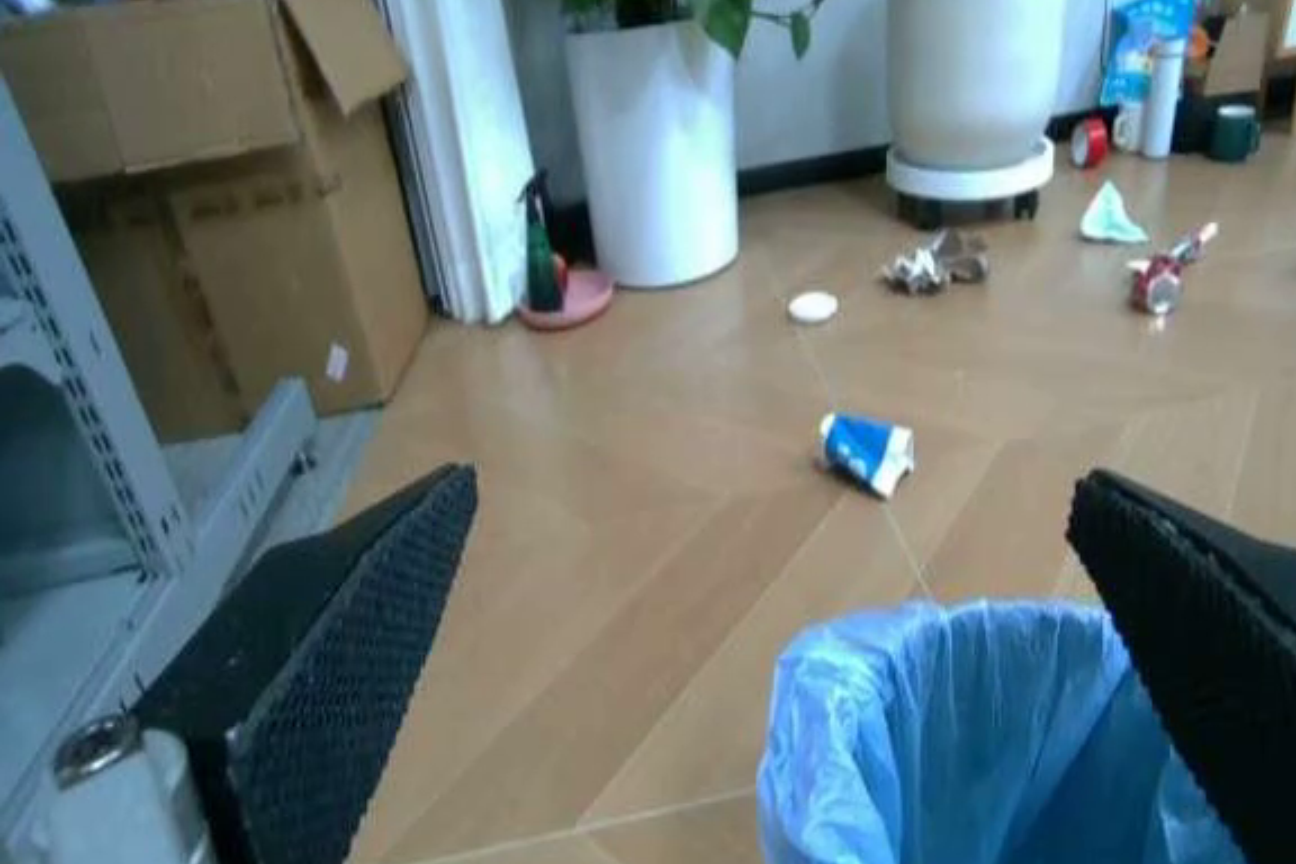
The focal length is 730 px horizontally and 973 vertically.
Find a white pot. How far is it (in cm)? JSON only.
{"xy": [653, 91], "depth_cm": 144.4}
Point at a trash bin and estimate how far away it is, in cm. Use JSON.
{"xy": [982, 799], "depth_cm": 45.5}
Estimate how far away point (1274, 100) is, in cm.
205.1
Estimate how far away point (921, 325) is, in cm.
133.6
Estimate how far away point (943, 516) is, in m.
0.927
